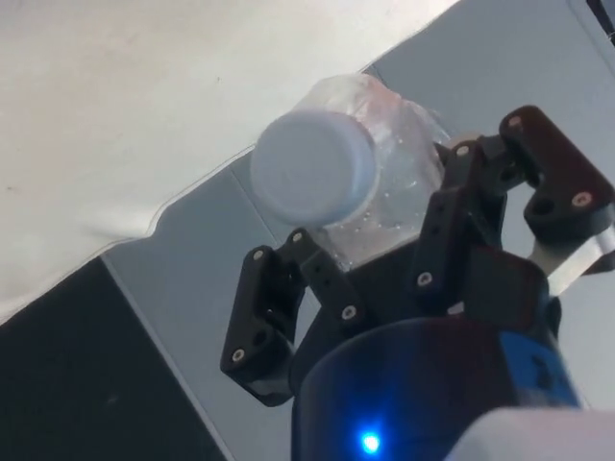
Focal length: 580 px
Question: Order pixel (547, 103) and pixel (221, 341) by distance to the camera: which is closest?
Answer: Pixel (547, 103).

Question: Which object has the greater depth, pixel (15, 23) or pixel (423, 43)?
Answer: Pixel (423, 43).

Question: So how far away from us is pixel (128, 332) in this picture?
Answer: Around 136.7 centimeters.

Question: How far is pixel (62, 36) from where the picture was taken?
Answer: Around 26.6 centimeters.

Question: What's the straight distance from pixel (15, 23) over to pixel (423, 43)?
Answer: Around 106.3 centimeters.

Question: From the camera, how far is pixel (43, 321)?
Answer: Around 116.4 centimeters.

Question: If I drew a straight line from pixel (547, 103) to pixel (221, 341), how long would it be?
Answer: Around 88.1 centimeters.

Question: Pixel (62, 36) from pixel (128, 332), distance?
Answer: Around 118.4 centimeters.

